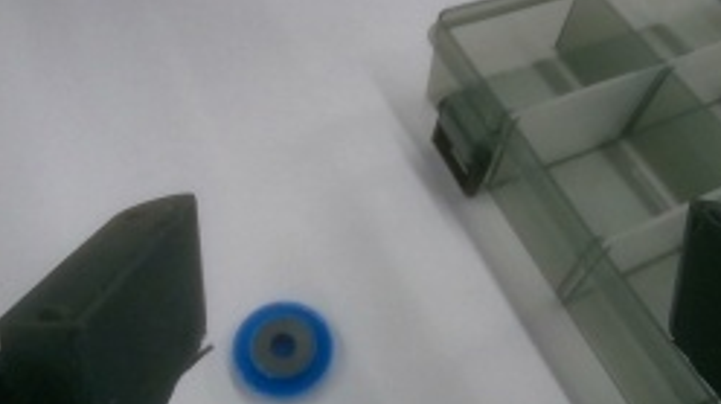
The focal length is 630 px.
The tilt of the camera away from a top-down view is 32°.
